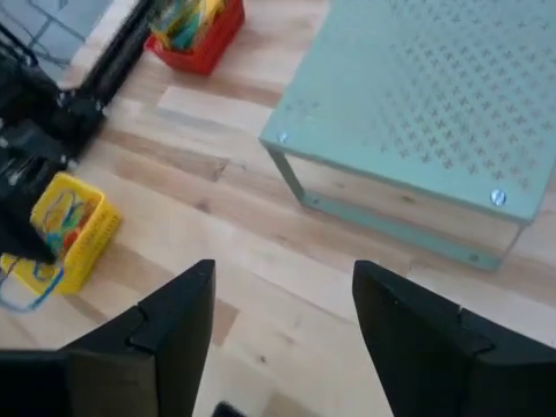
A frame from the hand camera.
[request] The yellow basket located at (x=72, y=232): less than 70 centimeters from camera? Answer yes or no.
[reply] Yes.
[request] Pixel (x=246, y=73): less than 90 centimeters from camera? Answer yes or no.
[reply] Yes.
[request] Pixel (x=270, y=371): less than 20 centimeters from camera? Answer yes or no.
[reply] No.
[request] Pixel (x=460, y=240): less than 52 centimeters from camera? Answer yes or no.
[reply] Yes.
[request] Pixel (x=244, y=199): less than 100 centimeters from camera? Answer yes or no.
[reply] Yes.
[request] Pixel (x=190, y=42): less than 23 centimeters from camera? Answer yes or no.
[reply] No.
